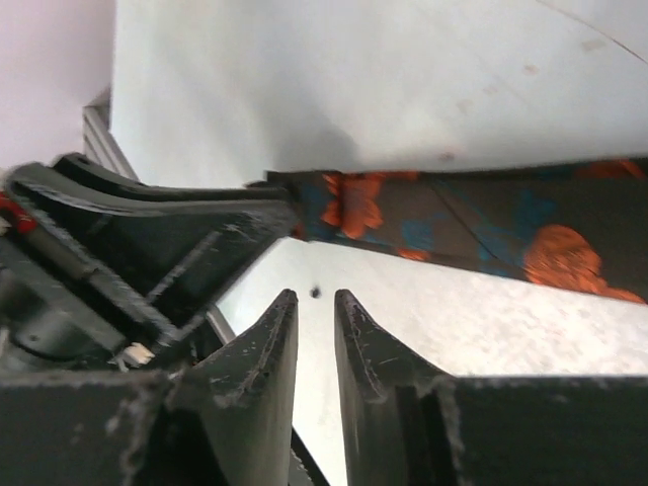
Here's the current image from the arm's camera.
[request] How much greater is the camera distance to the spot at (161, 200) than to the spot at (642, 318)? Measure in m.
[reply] 0.069 m.
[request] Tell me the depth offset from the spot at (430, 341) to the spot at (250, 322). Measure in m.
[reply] 0.133 m.
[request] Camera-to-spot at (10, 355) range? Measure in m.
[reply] 0.198 m.
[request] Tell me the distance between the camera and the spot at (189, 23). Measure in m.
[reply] 0.304 m.
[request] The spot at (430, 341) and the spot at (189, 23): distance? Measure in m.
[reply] 0.266 m.
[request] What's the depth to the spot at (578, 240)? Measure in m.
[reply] 0.139 m.
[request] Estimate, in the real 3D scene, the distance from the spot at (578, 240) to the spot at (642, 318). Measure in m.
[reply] 0.036 m.
